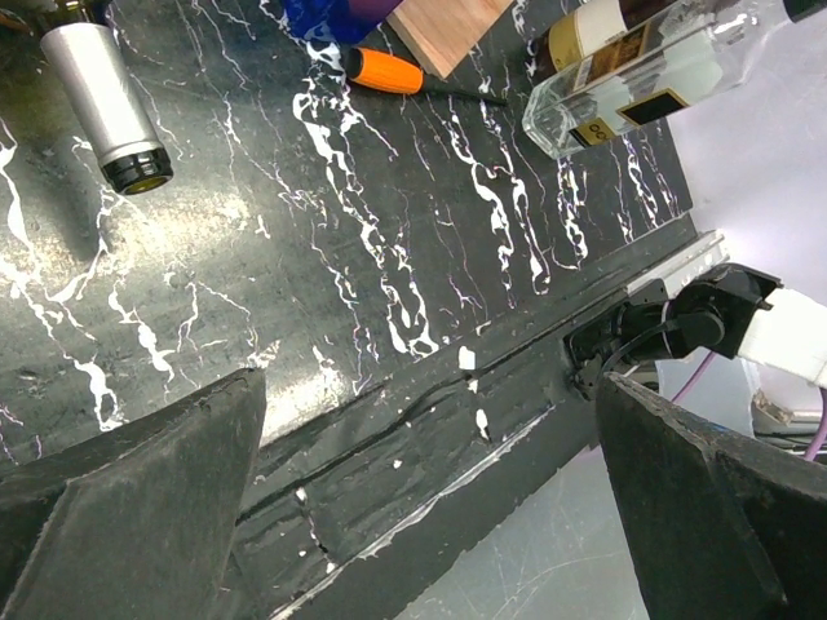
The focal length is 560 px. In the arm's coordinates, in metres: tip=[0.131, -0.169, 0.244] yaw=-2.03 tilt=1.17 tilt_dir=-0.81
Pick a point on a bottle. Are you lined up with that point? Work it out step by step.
Bottle: at (681, 58)
Going straight down, the gripper lands at: (181, 397)
Error right in the image ≈ 0.302 m
Error up in the image ≈ 0.262 m
Image right, in the arm's axes = (cos(yaw), sin(yaw)) = (cos(-2.03), sin(-2.03)) = (-0.443, -0.896)
Image up, in the arm's axes = (-sin(yaw), cos(yaw)) = (0.896, -0.443)
Move = error right * image right + error up * image up = 0.302 * (-0.443, -0.896) + 0.262 * (0.896, -0.443) = (0.101, -0.387) m
New position = tip + move = (0.131, -0.169) + (0.101, -0.387) = (0.232, -0.556) m
Distance to move = sqrt(0.101^2 + (-0.387)^2) = 0.400 m
Lined up (within 0.02 m)? 0.400 >= 0.02, so no
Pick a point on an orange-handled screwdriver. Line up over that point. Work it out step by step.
Orange-handled screwdriver: at (376, 70)
Going straight down, the gripper lands at: (181, 397)
Error right in the image ≈ 0.111 m
Error up in the image ≈ 0.242 m
Image right, in the arm's axes = (cos(yaw), sin(yaw)) = (cos(-2.03), sin(-2.03)) = (-0.443, -0.896)
Image up, in the arm's axes = (-sin(yaw), cos(yaw)) = (0.896, -0.443)
Move = error right * image right + error up * image up = 0.111 * (-0.443, -0.896) + 0.242 * (0.896, -0.443) = (0.168, -0.207) m
New position = tip + move = (0.131, -0.169) + (0.168, -0.207) = (0.299, -0.376) m
Distance to move = sqrt(0.168^2 + (-0.207)^2) = 0.267 m
Lined up before the move (within 0.02 m)? 0.267 >= 0.02, so no
